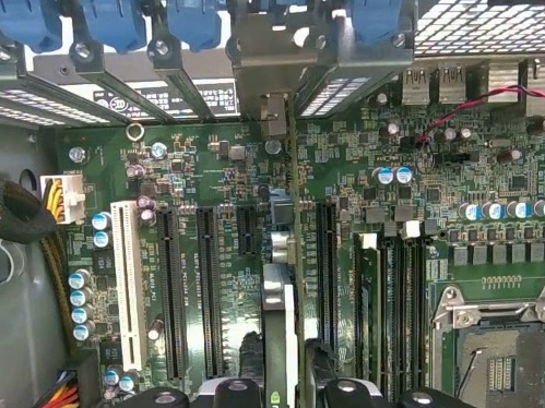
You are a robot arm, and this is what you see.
Operator: At what distance from the camera does the spot at (144, 282) appear (cm)? No need to be exact. Spell it out.
Robot: twenty-two centimetres
Operator: Is the camera more than 50 centimetres away from the motherboard at (188, 182)? Yes or no?
Robot: no
Operator: the spot at (165, 350) or the spot at (279, 326) nearer to camera
Robot: the spot at (279, 326)
Operator: What is the depth value of the spot at (131, 328) (cm)? No need to be exact. Spell it out.
Robot: twenty-one centimetres
Operator: I'd like to know the distance between the spot at (81, 382) and the motherboard at (188, 182). Use cm. No need to be exact. Spell it out.
Robot: eleven centimetres
